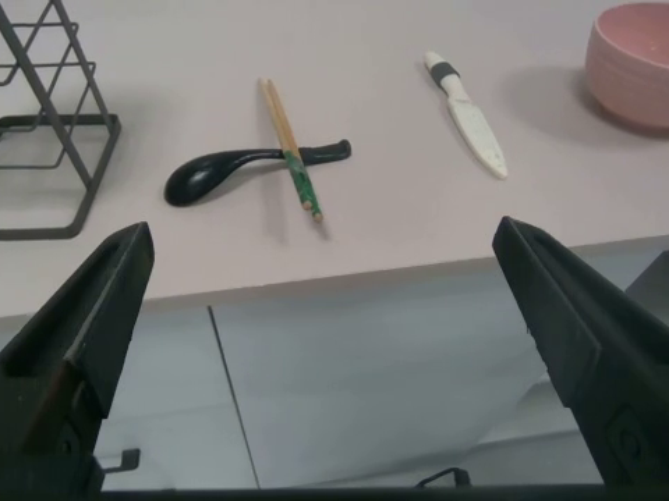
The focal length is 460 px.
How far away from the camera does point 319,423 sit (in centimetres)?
56.2

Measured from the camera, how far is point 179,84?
44.7cm

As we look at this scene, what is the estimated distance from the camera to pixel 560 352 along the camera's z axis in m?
0.102

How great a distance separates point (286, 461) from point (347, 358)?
357 mm

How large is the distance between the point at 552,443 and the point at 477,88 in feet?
2.697

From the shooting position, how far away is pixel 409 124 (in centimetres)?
41.9

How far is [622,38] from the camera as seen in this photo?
46.7 cm

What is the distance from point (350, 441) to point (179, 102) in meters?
0.511

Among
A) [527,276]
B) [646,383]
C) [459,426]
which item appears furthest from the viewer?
[459,426]

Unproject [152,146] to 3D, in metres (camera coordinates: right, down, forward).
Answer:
(-0.155, -0.088, 0.373)

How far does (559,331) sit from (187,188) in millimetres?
277

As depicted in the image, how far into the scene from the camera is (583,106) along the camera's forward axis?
1.512ft

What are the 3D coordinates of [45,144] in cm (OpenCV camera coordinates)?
(-24.7, -9.1, 36.6)

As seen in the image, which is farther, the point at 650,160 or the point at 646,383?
the point at 650,160

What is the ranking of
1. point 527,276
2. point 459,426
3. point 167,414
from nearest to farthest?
1. point 527,276
2. point 167,414
3. point 459,426

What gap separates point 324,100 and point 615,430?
15.73 inches

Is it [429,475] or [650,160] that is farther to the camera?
[429,475]

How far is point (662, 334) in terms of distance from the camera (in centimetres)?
9.0

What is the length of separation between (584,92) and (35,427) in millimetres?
543

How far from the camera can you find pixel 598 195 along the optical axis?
0.369 metres

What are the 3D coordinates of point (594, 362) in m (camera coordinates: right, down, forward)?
(0.050, 0.022, 0.092)

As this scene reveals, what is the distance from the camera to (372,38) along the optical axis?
1.776 ft
